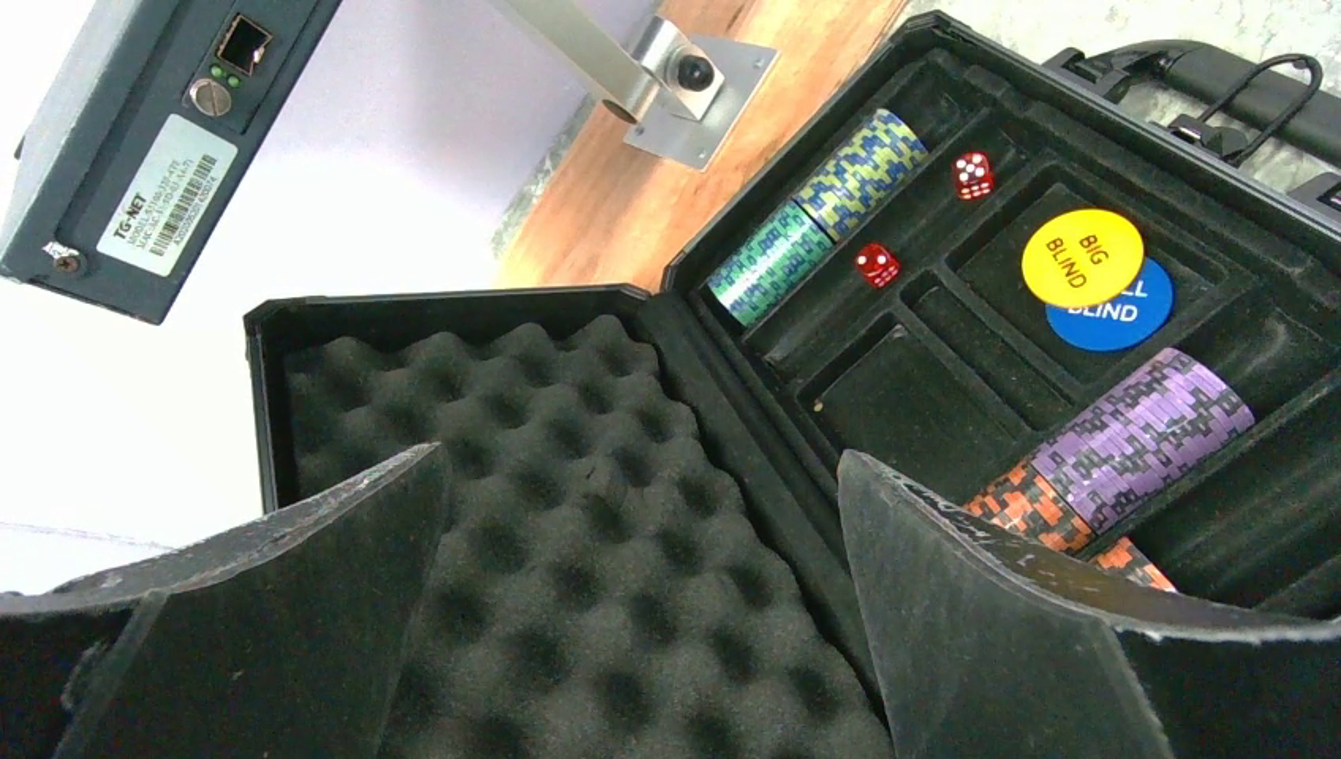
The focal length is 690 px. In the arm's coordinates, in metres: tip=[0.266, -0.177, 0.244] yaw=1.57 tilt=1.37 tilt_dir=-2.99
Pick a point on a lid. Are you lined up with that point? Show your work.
Lid: at (524, 633)
Where the gripper would land if lowered straight down: (928, 589)
Gap right in the picture ≈ -0.111 m
Gap up in the picture ≈ -0.025 m
Picture right, in the arm's axes = (cos(yaw), sin(yaw)) = (cos(1.57), sin(1.57)) = (0.001, 1.000)
Picture up, in the arm's axes = (-sin(yaw), cos(yaw)) = (-1.000, 0.001)
Move = gap right * picture right + gap up * picture up = -0.111 * (0.001, 1.000) + (-0.025) * (-1.000, 0.001) = (0.025, -0.111) m
New position = tip + move = (0.266, -0.177) + (0.025, -0.111) = (0.291, -0.288) m
Length of the move = sqrt(0.025^2 + (-0.111)^2) = 0.114 m
Lined up (within 0.02 m)? 0.114 >= 0.02, so no
